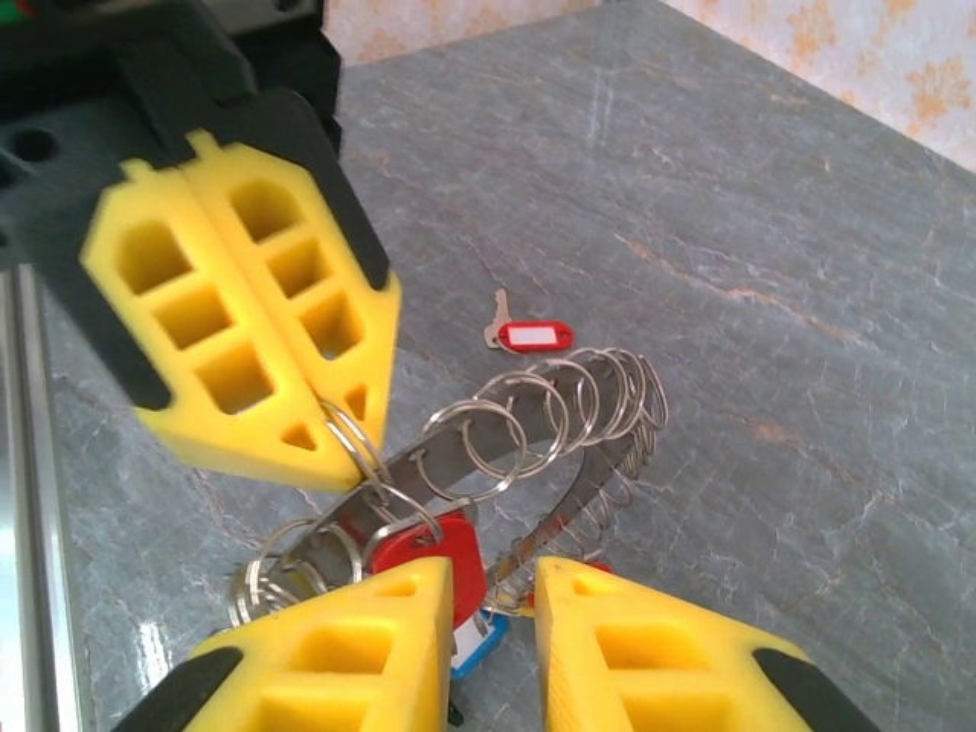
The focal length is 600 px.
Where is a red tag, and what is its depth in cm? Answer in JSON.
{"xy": [523, 336], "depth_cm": 38.0}
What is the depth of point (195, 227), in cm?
10.0
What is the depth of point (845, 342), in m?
0.38
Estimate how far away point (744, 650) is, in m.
0.06
